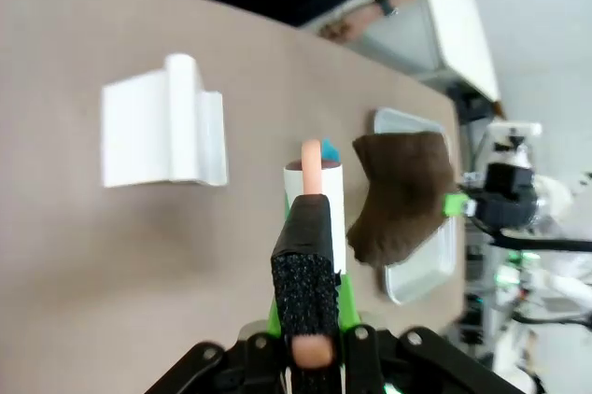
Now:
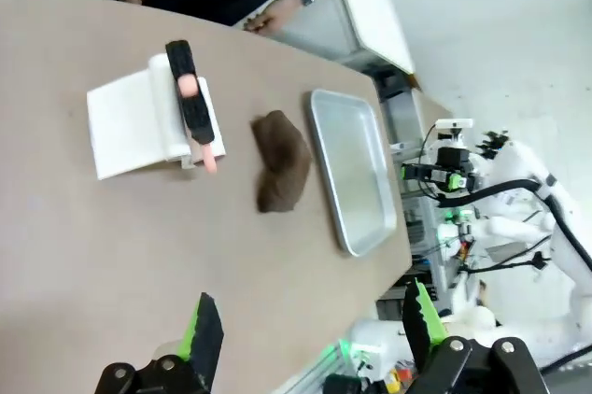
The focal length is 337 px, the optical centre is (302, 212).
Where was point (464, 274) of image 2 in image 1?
[515, 322]
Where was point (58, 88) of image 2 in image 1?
[73, 81]
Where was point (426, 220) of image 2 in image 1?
[487, 259]
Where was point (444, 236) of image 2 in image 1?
[502, 280]
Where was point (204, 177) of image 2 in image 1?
[230, 197]
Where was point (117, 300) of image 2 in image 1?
[106, 318]
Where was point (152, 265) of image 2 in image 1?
[152, 288]
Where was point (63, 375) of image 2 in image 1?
[38, 380]
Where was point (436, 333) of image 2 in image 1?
on the gripper
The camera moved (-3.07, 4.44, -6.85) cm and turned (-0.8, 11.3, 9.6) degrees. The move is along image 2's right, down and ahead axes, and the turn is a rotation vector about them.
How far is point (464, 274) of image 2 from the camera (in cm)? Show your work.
Same point in image 1: (515, 322)
Lens distortion: too large to triangulate
Depth ≈ 228.9 cm
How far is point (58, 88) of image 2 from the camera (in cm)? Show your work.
Same point in image 1: (73, 81)
Lens distortion: too large to triangulate
Depth ≈ 28.0 cm
